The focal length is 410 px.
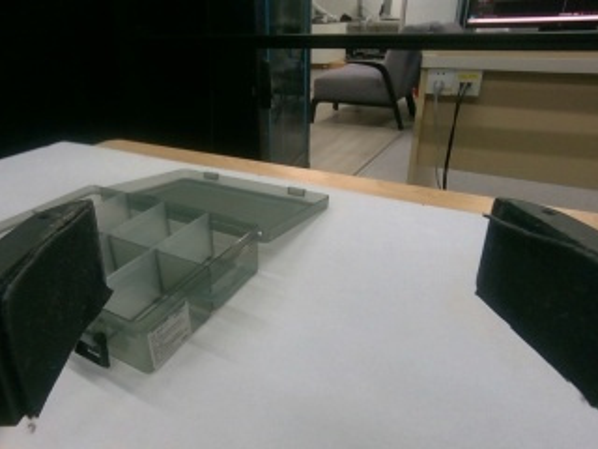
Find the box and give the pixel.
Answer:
(165,262)

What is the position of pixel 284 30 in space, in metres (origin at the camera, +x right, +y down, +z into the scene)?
(-0.059, -0.773, 1.620)

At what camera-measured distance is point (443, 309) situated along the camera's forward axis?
0.288 m

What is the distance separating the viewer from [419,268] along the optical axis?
33.4 cm

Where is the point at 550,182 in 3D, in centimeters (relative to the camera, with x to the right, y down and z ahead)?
(82.6, -13.9, 141.9)

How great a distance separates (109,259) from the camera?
30.1 cm

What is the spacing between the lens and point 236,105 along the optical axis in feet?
5.142

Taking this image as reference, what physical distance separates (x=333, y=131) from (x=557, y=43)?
2.714 m

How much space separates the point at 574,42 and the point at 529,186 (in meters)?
0.601

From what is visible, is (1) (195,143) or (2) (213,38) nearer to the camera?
(2) (213,38)

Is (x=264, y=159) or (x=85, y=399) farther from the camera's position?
(x=264, y=159)

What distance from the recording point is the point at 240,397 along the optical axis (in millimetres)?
219

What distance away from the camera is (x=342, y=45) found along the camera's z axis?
1181mm

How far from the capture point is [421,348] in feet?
0.835

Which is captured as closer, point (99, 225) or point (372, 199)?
point (99, 225)

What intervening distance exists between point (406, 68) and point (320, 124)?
34.99 inches

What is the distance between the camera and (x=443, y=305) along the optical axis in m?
0.293

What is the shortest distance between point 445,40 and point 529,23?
73.6 centimetres
